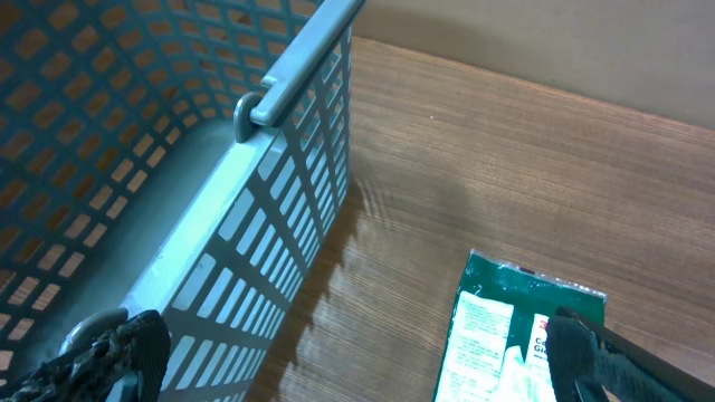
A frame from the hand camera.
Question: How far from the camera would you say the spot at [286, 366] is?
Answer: ~0.359 metres

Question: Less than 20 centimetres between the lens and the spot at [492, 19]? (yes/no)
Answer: No

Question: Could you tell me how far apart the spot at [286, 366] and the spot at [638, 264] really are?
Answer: ~0.378 metres

